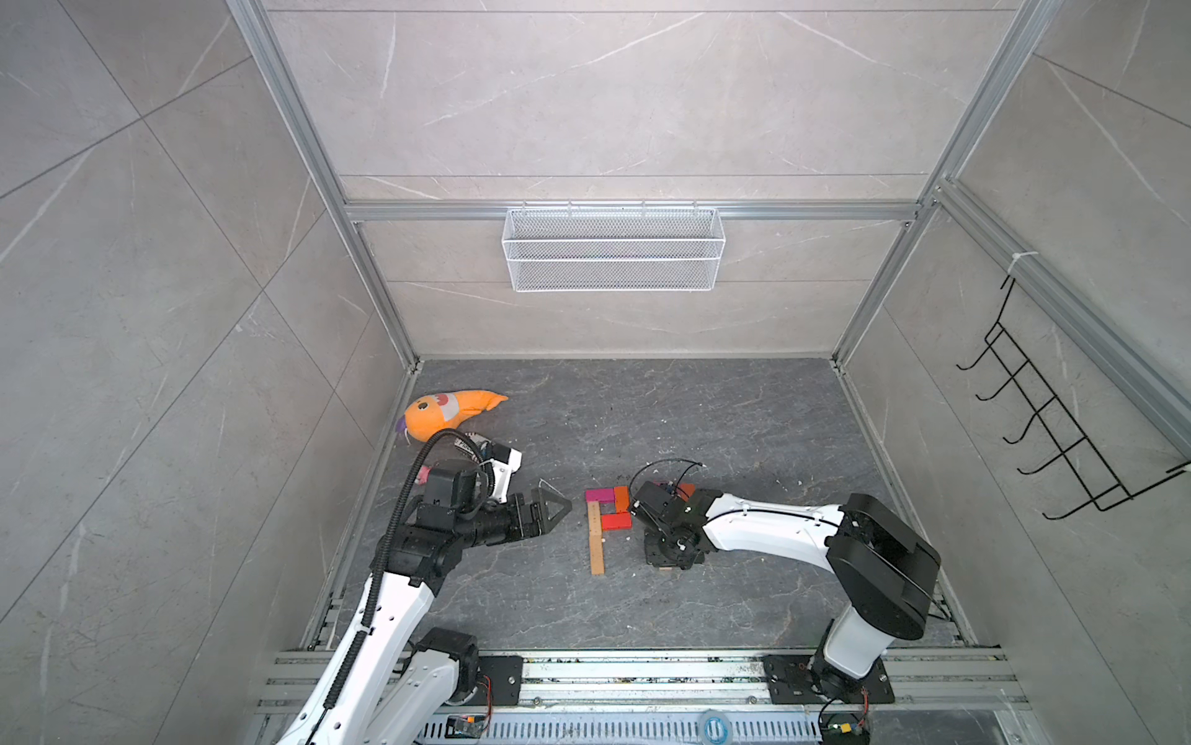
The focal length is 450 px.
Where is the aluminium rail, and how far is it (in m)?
(552, 681), 0.762 m
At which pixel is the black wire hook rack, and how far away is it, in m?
(1019, 369), 0.737 m
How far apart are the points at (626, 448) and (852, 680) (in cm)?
58.6
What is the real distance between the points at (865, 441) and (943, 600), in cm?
36.2
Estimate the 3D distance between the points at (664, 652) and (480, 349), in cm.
86.5
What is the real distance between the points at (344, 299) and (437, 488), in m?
0.625
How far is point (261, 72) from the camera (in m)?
0.733
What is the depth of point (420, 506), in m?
0.570
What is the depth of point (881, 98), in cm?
79.6
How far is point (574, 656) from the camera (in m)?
0.783
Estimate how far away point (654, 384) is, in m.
1.173
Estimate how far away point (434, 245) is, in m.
1.017
